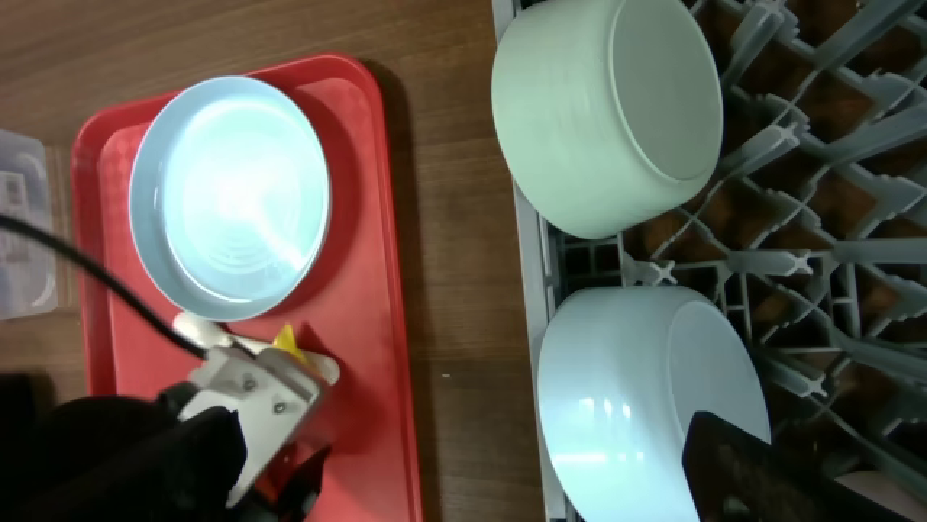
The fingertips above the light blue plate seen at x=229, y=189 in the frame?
no
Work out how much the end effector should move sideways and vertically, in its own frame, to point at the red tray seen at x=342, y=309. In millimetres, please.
87 to the left, then 106 down
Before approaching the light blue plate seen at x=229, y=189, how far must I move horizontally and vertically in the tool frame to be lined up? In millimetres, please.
184 to the left, then 32 down
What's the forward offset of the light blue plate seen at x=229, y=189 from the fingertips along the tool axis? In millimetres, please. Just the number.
288
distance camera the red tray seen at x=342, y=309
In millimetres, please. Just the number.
347
